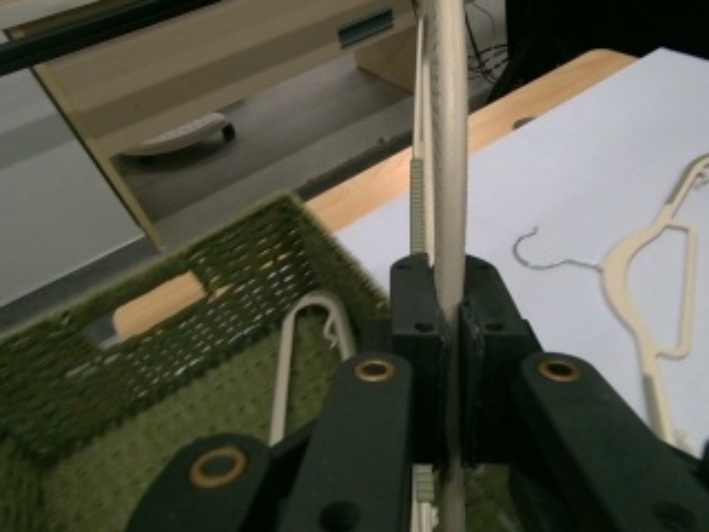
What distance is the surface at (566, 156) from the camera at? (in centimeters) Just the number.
53.2
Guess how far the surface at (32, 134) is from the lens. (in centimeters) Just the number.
120.7
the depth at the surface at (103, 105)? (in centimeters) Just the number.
129.5
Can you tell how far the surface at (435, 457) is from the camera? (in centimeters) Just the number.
8.3
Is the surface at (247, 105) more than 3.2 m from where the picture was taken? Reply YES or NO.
NO
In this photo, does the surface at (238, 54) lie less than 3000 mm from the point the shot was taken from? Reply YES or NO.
YES
